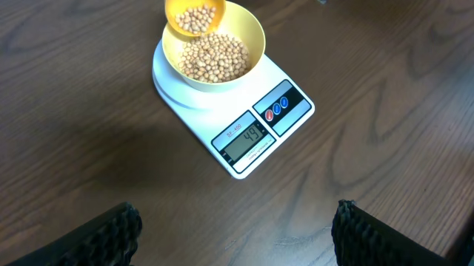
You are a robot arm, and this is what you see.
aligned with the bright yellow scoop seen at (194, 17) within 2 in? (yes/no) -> No
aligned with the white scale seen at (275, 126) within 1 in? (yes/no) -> No
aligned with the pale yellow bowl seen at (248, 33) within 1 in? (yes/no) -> No
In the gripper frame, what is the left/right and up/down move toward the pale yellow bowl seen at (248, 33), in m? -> Right by 0.012 m, up by 0.051 m
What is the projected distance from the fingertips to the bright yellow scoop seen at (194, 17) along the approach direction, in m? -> 0.259 m
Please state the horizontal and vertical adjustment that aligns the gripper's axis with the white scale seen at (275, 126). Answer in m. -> Right by 0.049 m, down by 0.063 m
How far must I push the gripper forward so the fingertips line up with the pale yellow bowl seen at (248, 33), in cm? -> 26.7 cm
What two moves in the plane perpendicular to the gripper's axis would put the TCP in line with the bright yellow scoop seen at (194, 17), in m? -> Left by 0.056 m, up by 0.070 m
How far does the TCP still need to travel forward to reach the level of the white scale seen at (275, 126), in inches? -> 8.8 in
